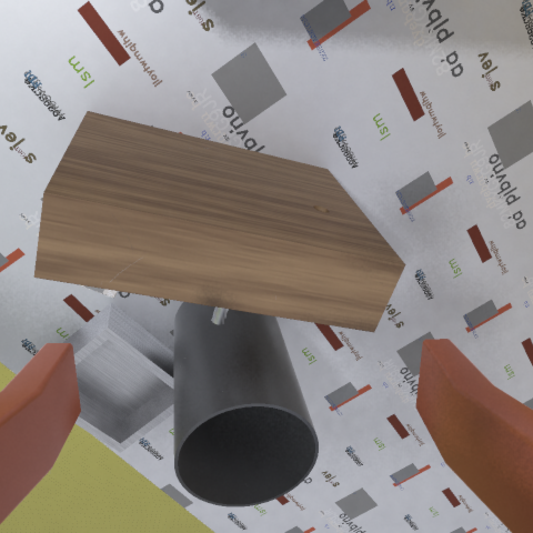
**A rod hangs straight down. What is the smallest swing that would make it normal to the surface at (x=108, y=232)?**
0°

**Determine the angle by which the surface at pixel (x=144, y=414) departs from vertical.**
0°

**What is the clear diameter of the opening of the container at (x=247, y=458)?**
90 millimeters

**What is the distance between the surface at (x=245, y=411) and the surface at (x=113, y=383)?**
125 millimeters

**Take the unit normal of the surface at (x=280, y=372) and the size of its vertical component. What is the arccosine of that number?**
89°

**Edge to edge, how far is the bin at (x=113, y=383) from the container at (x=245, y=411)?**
6 millimeters

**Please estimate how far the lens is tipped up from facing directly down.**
31°

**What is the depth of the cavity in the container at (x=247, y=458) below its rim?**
146 millimeters

